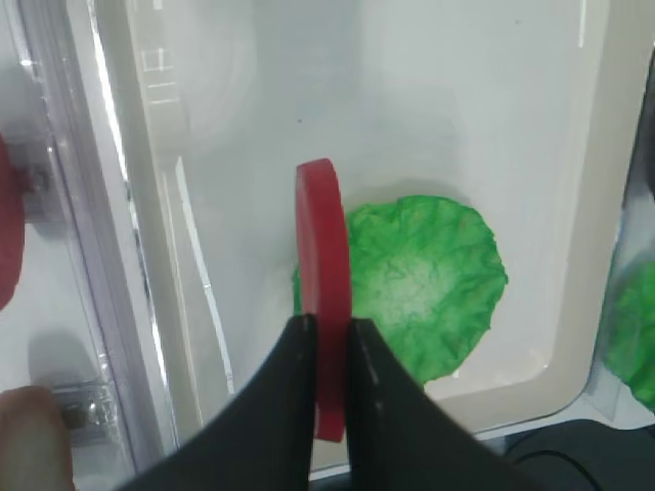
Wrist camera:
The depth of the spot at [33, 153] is 21.5 cm.
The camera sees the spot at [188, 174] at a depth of 23.5 cm.
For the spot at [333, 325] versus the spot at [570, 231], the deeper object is the spot at [570, 231].
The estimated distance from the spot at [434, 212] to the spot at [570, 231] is 10.4 cm.
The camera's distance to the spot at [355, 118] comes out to 24.3 cm.
